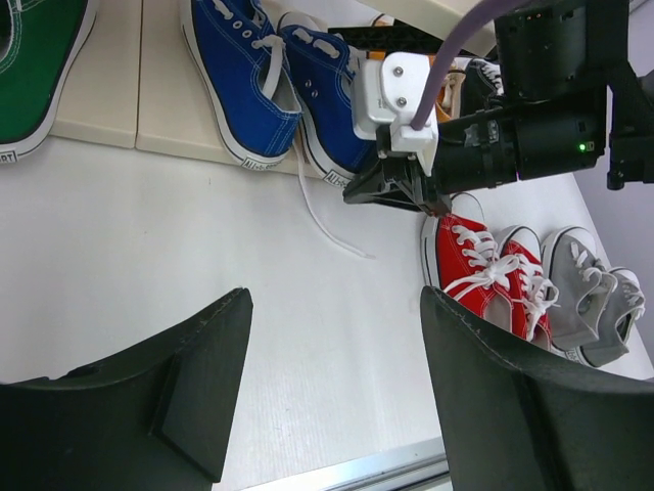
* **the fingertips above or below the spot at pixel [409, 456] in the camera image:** above
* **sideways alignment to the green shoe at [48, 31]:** 22.0 centimetres to the left
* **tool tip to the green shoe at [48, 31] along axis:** 23.6 centimetres
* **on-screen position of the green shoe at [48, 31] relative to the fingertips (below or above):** above
